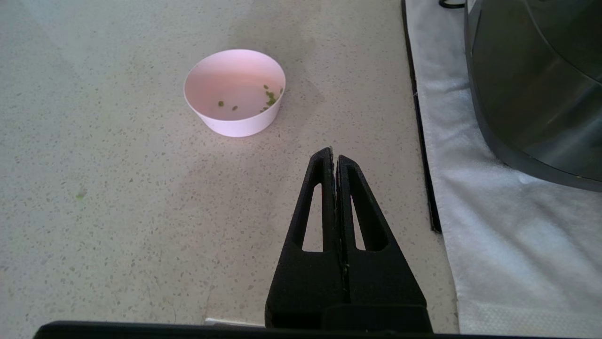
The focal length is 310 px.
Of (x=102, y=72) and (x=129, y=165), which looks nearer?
(x=129, y=165)

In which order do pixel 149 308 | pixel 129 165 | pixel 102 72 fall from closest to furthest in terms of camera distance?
pixel 149 308
pixel 129 165
pixel 102 72

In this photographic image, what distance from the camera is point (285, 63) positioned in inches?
17.21

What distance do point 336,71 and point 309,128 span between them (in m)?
0.11

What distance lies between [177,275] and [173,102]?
224mm

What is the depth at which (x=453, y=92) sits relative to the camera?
0.40 m

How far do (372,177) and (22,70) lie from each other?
50.9cm

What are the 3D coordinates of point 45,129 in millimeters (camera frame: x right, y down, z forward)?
(-321, -56, 382)

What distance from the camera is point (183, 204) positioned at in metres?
0.33

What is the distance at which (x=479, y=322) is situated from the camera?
26.6cm

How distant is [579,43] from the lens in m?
0.22

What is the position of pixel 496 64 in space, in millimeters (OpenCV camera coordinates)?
(179, -100, 279)

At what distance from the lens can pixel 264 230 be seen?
0.32m

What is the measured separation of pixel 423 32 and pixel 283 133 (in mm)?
271

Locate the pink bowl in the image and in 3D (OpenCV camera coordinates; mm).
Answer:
(234, 91), at (-89, -109, 407)

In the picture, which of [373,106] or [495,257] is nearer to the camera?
[495,257]

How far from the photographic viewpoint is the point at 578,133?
0.849ft

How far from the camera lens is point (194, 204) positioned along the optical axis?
330mm
